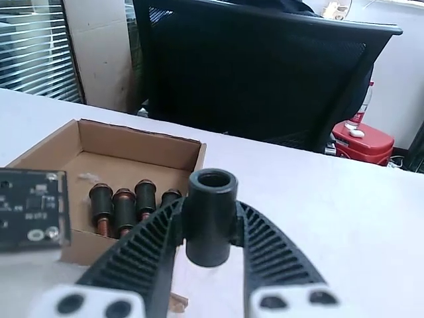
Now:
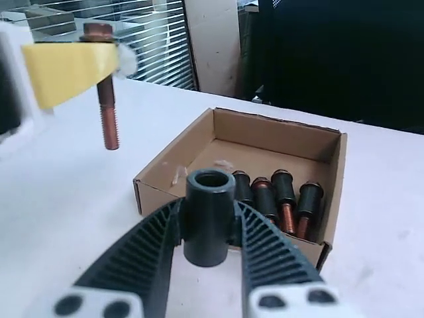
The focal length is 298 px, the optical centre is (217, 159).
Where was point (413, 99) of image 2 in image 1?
[275, 114]
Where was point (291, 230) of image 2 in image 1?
hidden
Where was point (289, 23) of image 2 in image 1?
[167, 40]
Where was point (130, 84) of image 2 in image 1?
out of view
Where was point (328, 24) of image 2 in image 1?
[202, 44]
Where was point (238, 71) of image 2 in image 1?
[130, 83]
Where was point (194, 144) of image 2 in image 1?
[53, 157]
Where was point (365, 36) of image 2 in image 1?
[234, 58]
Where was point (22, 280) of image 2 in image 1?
out of view
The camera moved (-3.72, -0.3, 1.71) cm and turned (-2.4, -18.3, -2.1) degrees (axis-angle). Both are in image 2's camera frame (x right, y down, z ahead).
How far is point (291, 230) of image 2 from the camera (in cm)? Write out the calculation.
Same point in image 1: hidden, so can't triangulate
Estimated depth ≈ 23.2 cm
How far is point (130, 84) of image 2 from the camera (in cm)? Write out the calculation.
Same point in image 1: out of view, so can't triangulate
Estimated depth ≈ 52.9 cm
